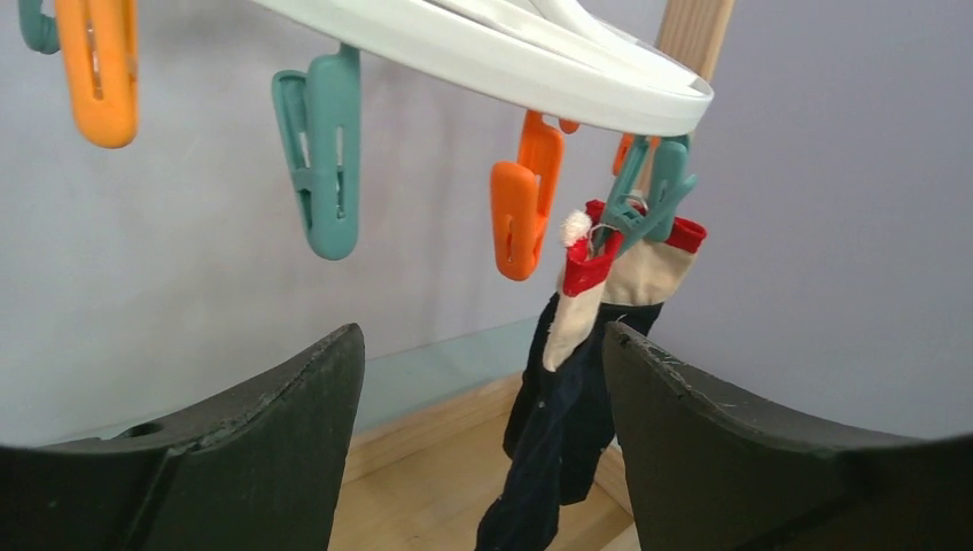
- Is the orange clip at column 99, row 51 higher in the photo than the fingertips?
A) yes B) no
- A)
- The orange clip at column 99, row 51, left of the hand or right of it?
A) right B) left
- B)
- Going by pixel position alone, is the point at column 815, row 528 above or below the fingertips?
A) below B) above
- A)
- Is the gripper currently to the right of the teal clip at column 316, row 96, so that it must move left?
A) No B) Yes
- B)
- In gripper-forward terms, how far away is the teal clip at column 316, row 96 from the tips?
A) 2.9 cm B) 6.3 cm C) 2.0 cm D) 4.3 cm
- D)
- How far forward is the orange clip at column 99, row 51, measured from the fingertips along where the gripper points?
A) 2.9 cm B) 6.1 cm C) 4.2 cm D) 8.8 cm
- B)
